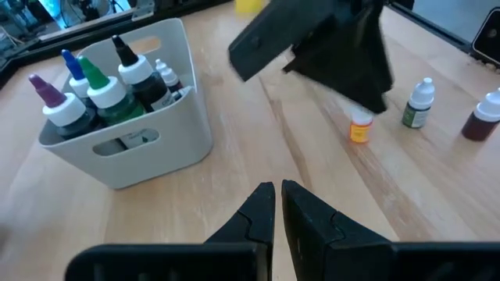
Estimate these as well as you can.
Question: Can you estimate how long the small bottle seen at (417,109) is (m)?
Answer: 0.048 m.

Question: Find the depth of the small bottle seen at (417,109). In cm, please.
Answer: 22.3 cm.

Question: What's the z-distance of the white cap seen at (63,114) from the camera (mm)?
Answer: 204 mm.

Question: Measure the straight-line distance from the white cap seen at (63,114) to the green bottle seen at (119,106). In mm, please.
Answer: 42 mm.

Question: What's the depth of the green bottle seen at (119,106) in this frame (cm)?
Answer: 21.7 cm.

